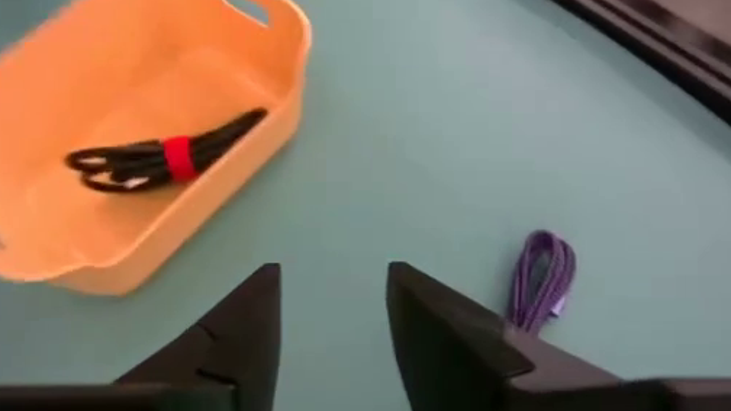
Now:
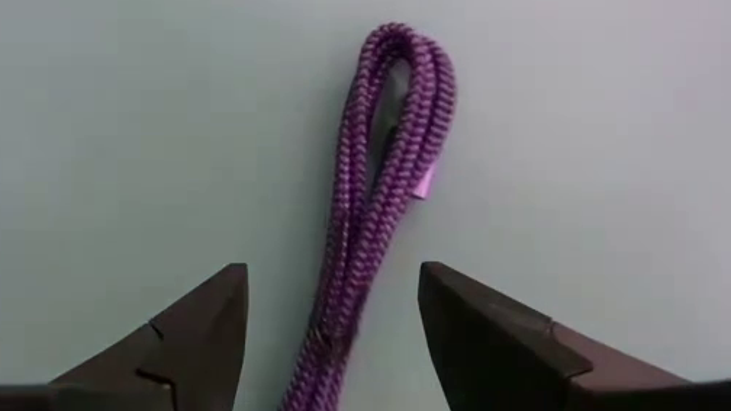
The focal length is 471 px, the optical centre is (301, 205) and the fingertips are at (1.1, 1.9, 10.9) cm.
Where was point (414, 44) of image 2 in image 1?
[553, 239]
